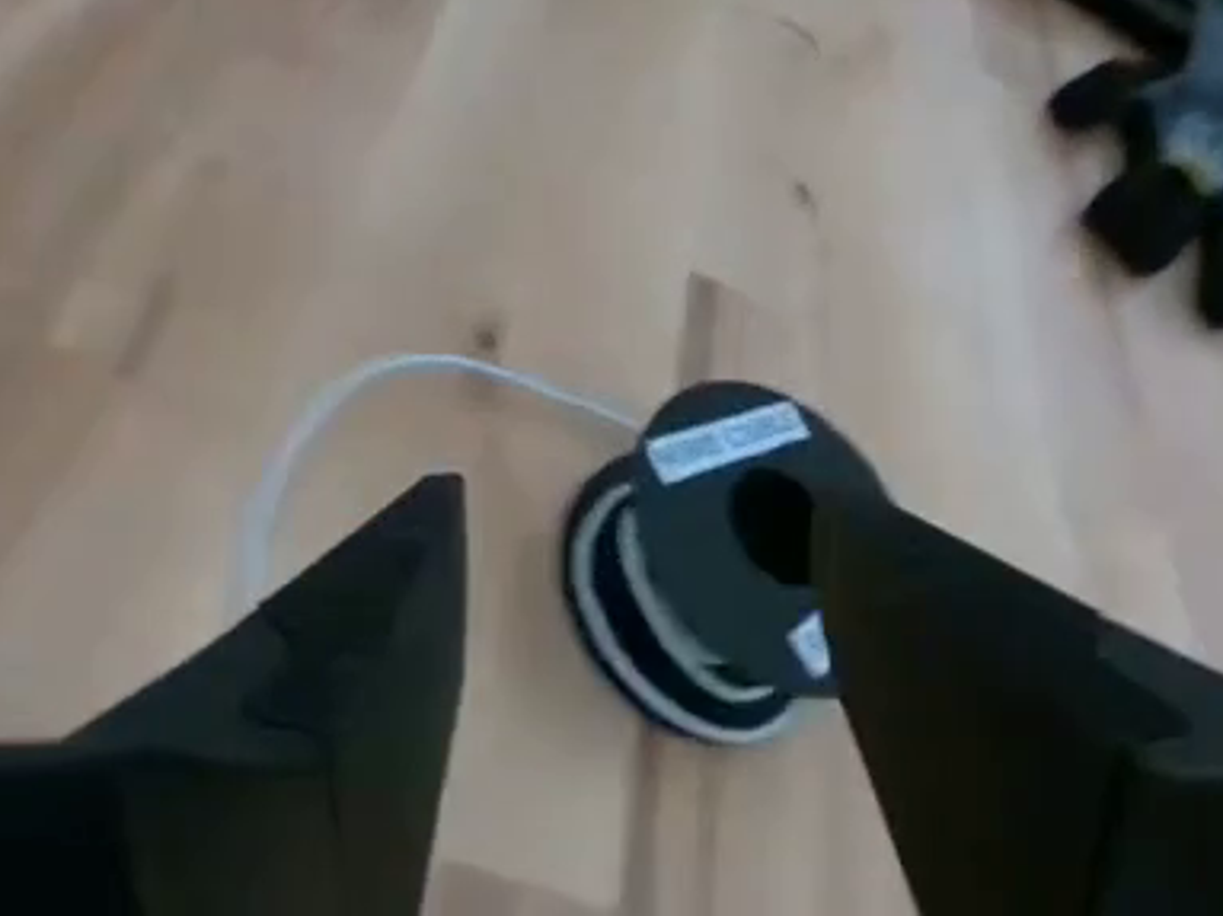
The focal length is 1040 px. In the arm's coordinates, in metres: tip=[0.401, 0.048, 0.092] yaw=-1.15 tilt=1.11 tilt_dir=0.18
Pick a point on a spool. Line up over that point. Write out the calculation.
Spool: pixel (710, 595)
Where the gripper would land: (361, 782)
Gap right in the picture ≈ 0.049 m
Gap up in the picture ≈ 0.029 m
Picture right, in the arm's axes = (cos(yaw), sin(yaw)) = (cos(-1.15), sin(-1.15)) = (0.408, -0.913)
Picture up, in the arm's axes = (-sin(yaw), cos(yaw)) = (0.913, 0.408)
Move = gap right * picture right + gap up * picture up = 0.049 * (0.408, -0.913) + 0.029 * (0.913, 0.408) = (0.046, -0.033) m
New position = tip + move = (0.401, 0.048) + (0.046, -0.033) = (0.447, 0.015) m
Length of the move = sqrt(0.046^2 + (-0.033)^2) = 0.057 m
Lined up to begin with (within 0.02 m)? 0.057 >= 0.02, so no
